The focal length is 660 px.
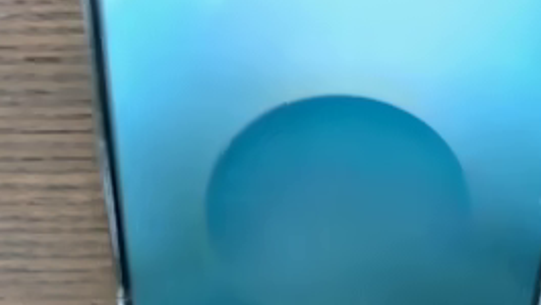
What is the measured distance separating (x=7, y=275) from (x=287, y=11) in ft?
0.233

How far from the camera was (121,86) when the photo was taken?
0.097 metres

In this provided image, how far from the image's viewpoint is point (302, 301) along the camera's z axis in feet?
0.359

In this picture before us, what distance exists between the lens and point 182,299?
0.368 ft

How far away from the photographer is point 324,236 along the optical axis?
10.4 centimetres

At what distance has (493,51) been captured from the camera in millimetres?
88

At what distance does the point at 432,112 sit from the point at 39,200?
66 mm

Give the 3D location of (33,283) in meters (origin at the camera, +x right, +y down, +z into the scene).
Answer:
(-0.041, 0.023, 0.122)

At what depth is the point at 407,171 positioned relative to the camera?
98 millimetres

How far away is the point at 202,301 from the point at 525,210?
0.180ft

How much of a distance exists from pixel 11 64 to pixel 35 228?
0.029 m

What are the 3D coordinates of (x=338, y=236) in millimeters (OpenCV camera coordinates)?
(11, 13, 104)

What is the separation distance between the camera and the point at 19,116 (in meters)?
0.109

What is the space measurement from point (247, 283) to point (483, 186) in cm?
4.1

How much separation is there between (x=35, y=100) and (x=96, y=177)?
0.015 m

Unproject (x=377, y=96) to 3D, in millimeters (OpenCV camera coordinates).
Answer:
(15, -8, 93)

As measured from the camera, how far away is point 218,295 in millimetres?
111

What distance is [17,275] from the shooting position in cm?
12.2
